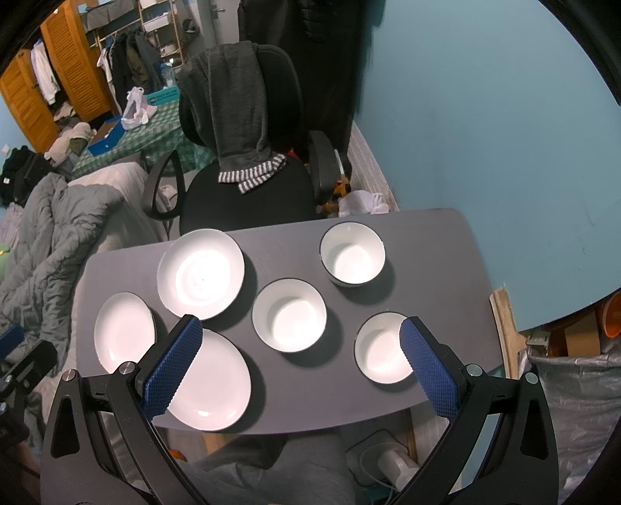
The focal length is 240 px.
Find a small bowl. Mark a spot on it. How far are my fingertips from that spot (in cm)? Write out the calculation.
Where the fingertips would meet: at (302, 317), depth ~ 12.9 cm
Small bowl: at (290, 316), depth ~ 38.1 cm
Ahead = object depth - fingertip depth = 38.1 - 12.9 = 25.2 cm
Right of the fingertips ~ -1.8 cm
Down from the fingertips ~ 7.0 cm
Straight-line distance = sqrt(ahead**2 + right**2 + down**2) = sqrt(25.2**2 + (-1.8)**2 + 7.0**2) = 26.2 cm
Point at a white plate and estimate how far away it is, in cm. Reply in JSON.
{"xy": [212, 397], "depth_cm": 31.8}
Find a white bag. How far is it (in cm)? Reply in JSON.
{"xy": [136, 114], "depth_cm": 116.9}
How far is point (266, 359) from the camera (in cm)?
35.5
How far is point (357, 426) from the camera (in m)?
0.831
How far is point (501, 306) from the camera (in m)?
0.339
